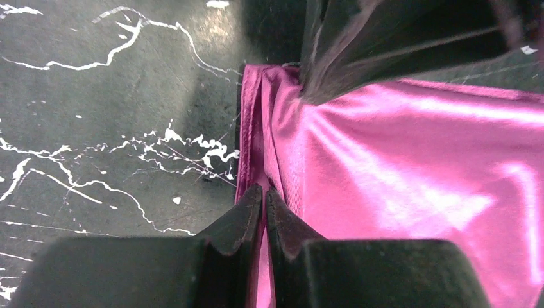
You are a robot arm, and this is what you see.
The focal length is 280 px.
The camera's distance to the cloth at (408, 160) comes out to 16.7 centimetres.
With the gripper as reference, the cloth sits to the right.
